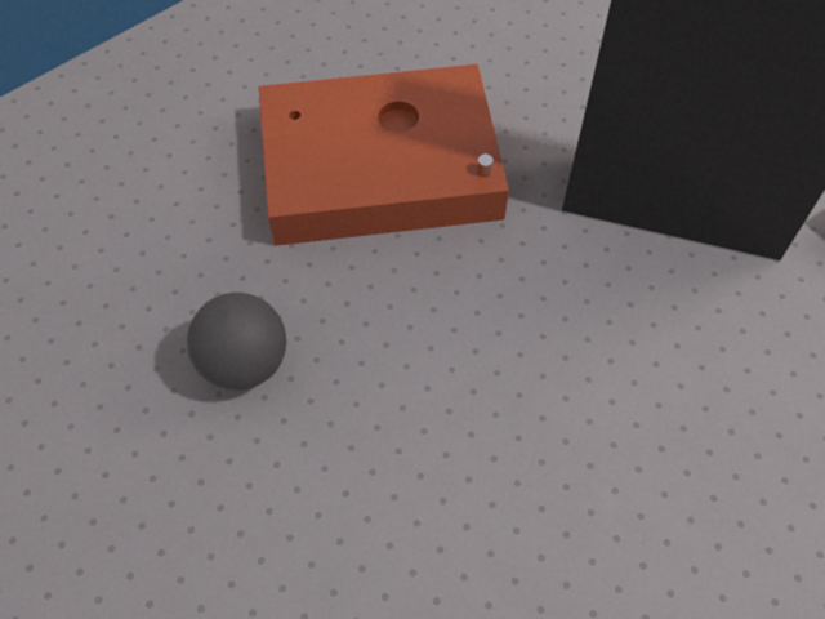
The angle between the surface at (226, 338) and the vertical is 65°.
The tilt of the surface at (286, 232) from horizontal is 90°.
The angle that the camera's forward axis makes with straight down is 31°.
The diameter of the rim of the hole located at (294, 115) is 0.2 inches.
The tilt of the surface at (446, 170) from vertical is 90°.
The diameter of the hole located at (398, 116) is 0.8 inches.
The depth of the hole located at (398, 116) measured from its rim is 0.2 inches.
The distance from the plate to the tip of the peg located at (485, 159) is 0.3 inches.
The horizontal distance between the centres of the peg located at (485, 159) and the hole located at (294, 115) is 3.7 inches.
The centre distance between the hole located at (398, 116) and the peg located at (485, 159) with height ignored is 2.0 inches.
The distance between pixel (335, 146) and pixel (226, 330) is 4.5 inches.
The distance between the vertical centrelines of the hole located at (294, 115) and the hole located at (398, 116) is 1.9 inches.
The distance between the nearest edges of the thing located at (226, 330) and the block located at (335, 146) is 1.6 inches.
